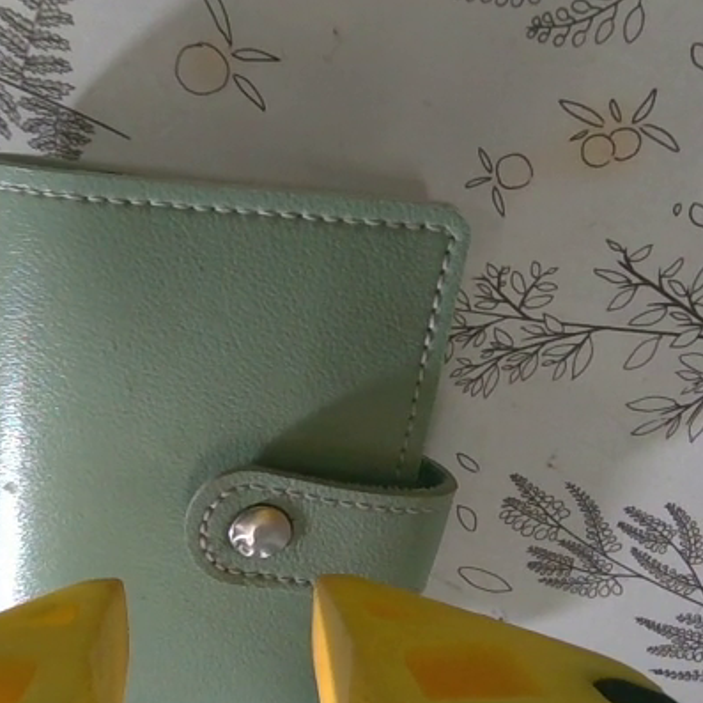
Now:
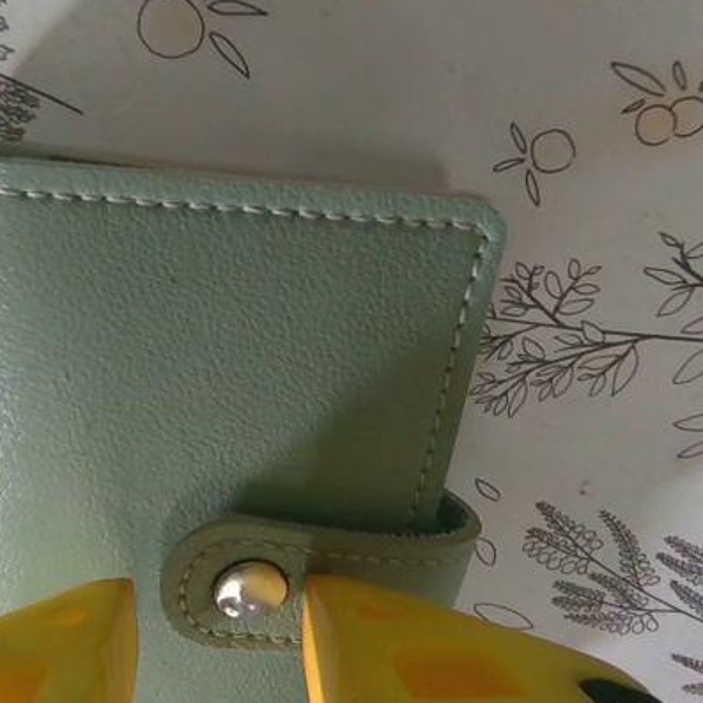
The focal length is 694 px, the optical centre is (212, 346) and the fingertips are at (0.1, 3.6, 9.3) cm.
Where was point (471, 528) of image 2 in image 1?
[448, 486]
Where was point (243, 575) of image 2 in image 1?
[255, 518]
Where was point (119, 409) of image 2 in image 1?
[155, 375]
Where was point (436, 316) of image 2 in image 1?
[414, 301]
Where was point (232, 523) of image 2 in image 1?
[246, 471]
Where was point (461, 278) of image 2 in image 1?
[434, 271]
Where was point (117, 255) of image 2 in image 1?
[158, 248]
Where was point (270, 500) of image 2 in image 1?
[277, 453]
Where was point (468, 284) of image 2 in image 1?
[439, 275]
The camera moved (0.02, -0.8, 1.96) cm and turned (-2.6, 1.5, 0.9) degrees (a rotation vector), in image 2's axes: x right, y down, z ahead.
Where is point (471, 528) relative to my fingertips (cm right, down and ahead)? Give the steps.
In image 1: (448, 486)
Lens distortion: small
Without the rotation = (448, 486) rotated by (2.6, -1.5, -0.9) degrees = (428, 449)
Disparity in y = 449 − 528 = -79 px
Pixels from centre = 449 − 346 = 103 px
Depth = (focal length × move down − pixels from centre × move ahead) ÷ disparity = (694 × (-0.8) − 103 × 1.96) ÷ (-79) = (-555.2 − 201.88) ÷ (-79) = -757.08 ÷ (-79) = 9.6 cm
Right of the camera = (x − centre x) × depth ÷ focal length = (471 − 212) × 9.6 ÷ 694 = 3.6 cm
Down from the camera = (y − centre y) × depth ÷ focal length = (528 − 346) × 9.6 ÷ 694 = 2.5 cm
Offset = (right, down, depth) − fingertips = (3.6, 2.5, 9.6) − (0.1, 3.6, 9.3) = (3.5, -1.1, 0.3) cm
Is that point where the fingertips would close? maybe
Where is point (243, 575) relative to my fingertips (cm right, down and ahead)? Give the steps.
In image 1: (255, 518)
Lens distortion: small
Without the rotation = (255, 518) rotated by (2.6, -1.5, -0.9) degrees = (239, 484)
Disparity in y = 484 − 575 = -91 px
Pixels from centre = 484 − 346 = 138 px
Depth = (focal length × move down − pixels from centre × move ahead) ÷ disparity = (694 × (-0.8) − 138 × 1.96) ÷ (-91) = (-555.2 − 270.48) ÷ (-91) = -825.68 ÷ (-91) = 9.1 cm
Right of the camera = (x − centre x) × depth ÷ focal length = (243 − 212) × 9.1 ÷ 694 = 0.4 cm
Down from the camera = (y − centre y) × depth ÷ focal length = (575 − 346) × 9.1 ÷ 694 = 3.0 cm
Offset = (right, down, depth) − fingertips = (0.4, 3.0, 9.1) − (0.1, 3.6, 9.3) = (0.3, -0.6, -0.2) cm
Is that point where the fingertips would close? yes
